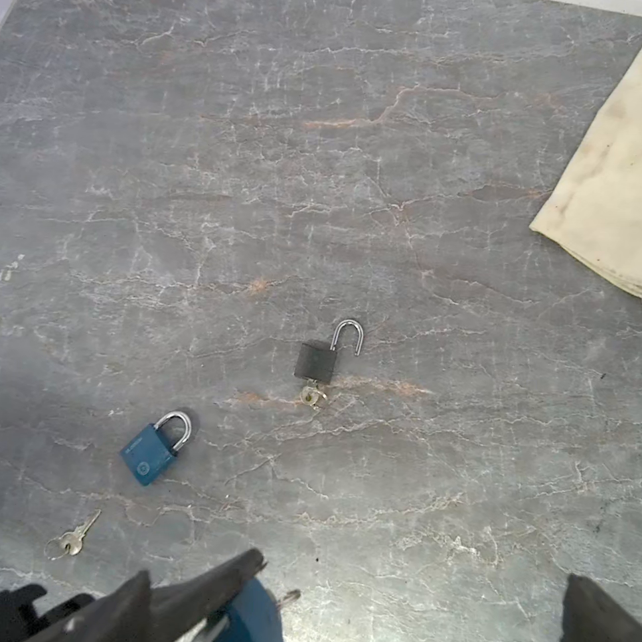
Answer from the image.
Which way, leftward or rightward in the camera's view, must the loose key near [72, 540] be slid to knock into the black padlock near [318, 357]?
rightward

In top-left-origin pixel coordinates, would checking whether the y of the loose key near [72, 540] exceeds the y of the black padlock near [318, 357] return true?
yes

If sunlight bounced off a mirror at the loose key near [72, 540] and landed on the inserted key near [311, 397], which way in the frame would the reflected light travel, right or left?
right

